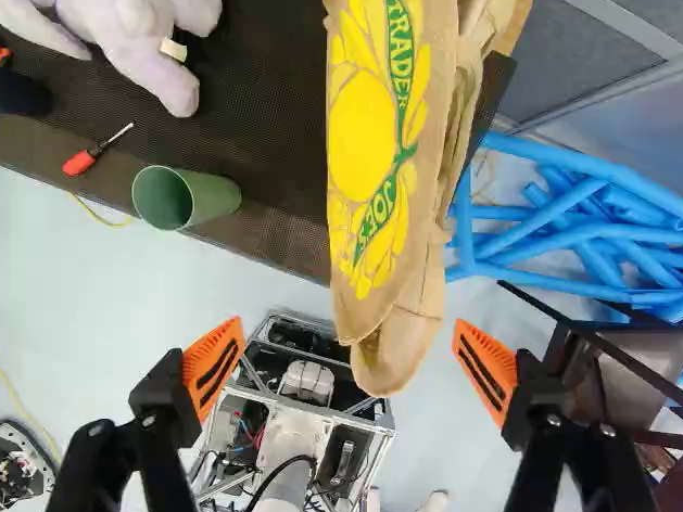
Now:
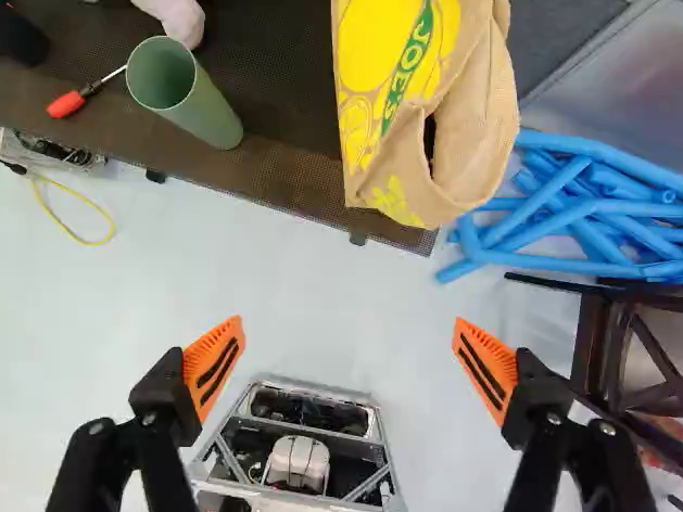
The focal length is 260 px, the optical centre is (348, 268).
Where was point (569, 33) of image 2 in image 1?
[598, 71]
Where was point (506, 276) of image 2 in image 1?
[499, 282]
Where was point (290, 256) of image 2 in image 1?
hidden
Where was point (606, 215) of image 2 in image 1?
[609, 238]
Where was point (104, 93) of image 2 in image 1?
[111, 152]
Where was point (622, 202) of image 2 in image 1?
[629, 227]
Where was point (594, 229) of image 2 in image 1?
[595, 251]
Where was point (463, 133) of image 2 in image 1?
[401, 317]
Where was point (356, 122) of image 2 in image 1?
[339, 222]
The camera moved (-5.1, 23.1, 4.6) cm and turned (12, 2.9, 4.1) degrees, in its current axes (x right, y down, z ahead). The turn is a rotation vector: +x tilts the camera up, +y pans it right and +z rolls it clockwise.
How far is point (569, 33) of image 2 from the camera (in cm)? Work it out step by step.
Same point in image 1: (598, 71)
Lens distortion: too large to triangulate
Depth by eye ~ 60.3 cm
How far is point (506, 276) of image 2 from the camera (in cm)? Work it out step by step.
Same point in image 1: (499, 282)
Lens distortion: small
Without the rotation = (499, 282) rotated by (-12, -2.9, -4.1) degrees = (488, 326)
Disparity in y = 326 - 276 = 50 px
Pixels from centre = 326 - 268 = 58 px
Depth = (focal length * move down - pixels from centre * move ahead) / disparity = (260 * 23.1 - 58 * 4.6) / 50 = (6006 - 266.8) / 50 = 5739.2 / 50 = 114.8 cm
